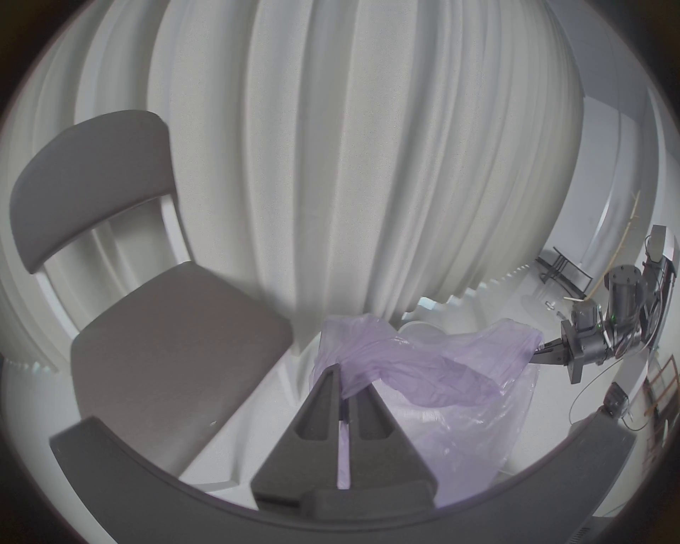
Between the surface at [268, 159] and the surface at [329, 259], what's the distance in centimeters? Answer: around 32.7 cm
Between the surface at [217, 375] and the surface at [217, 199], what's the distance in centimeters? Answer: around 33.9 cm
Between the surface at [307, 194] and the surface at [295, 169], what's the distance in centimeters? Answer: around 8.9 cm
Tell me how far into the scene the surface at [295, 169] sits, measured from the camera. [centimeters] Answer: around 31.2 cm
